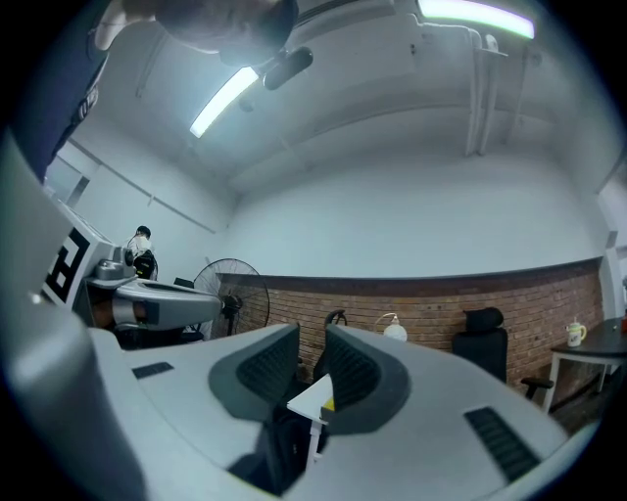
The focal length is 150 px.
(1) Of point (272, 142) and point (211, 210), which has the smaller depth?
Solution: Point (272, 142)
(2) I'd like the distance from the camera to point (299, 204).
Solution: 1.9 m
(3) Estimate, in the real 3D scene, the distance from point (301, 186) to point (299, 204).
Solution: 0.4 m
(4) Can you estimate how far point (272, 142) is from point (274, 264)?
Solution: 1.7 m
(5) If I'm looking through this camera, how far away is point (237, 222)?
Solution: 2.6 m
